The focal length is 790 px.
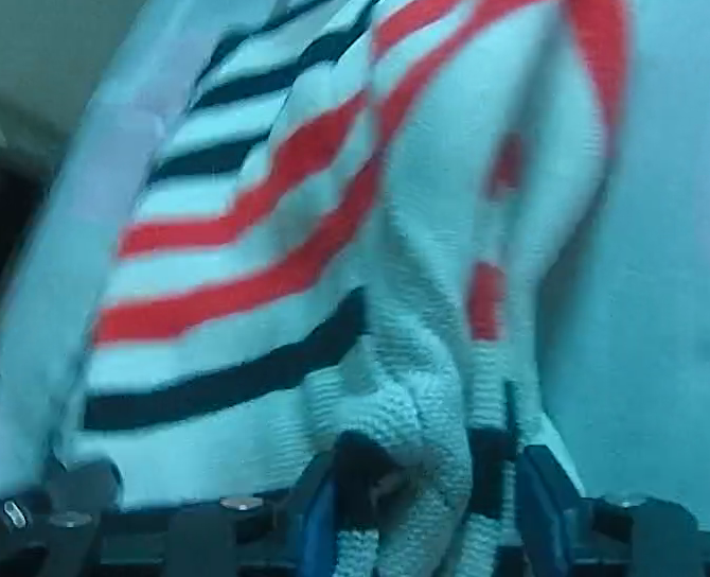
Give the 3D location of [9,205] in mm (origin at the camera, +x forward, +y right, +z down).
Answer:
(1393, -660, -156)

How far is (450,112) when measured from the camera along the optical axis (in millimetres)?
189

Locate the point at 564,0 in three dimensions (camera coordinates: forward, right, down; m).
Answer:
(0.198, 0.055, -0.078)

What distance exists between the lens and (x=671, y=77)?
187 mm

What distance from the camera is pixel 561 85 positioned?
195 mm

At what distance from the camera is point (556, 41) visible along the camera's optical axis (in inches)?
7.77

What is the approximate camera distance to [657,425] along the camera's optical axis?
0.154 metres

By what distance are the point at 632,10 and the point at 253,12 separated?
1.128 ft

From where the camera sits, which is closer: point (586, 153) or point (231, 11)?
point (586, 153)

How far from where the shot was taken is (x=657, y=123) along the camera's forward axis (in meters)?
0.185

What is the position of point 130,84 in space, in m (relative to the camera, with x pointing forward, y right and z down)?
(0.664, -0.201, -0.179)

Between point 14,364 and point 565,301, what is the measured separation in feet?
2.004

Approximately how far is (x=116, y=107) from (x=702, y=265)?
2.018ft

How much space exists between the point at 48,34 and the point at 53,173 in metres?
0.324

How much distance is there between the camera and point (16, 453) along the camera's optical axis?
0.595 metres

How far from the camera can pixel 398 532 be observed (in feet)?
0.465

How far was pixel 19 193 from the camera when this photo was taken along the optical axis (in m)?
1.397

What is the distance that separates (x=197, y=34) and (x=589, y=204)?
455mm

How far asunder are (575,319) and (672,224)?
33mm
